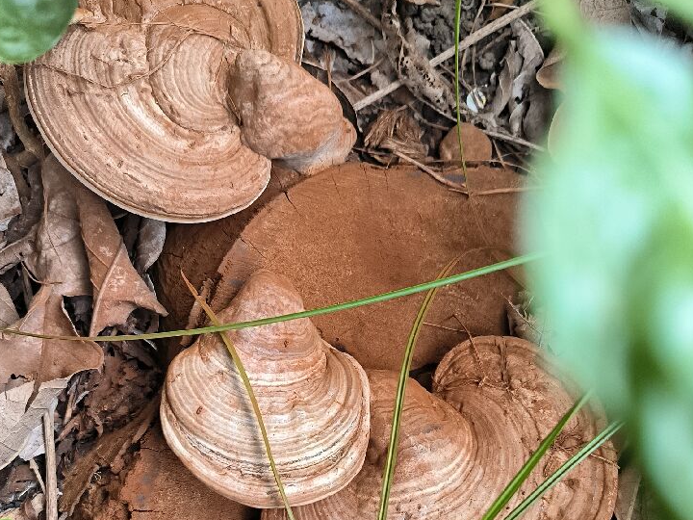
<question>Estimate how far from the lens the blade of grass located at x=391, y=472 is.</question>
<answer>About 306 mm.</answer>
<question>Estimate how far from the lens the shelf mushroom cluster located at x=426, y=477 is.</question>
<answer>About 322 mm.</answer>
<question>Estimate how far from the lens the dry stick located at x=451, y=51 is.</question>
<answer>About 394 mm.</answer>
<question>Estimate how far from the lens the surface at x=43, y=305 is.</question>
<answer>About 345 mm.</answer>
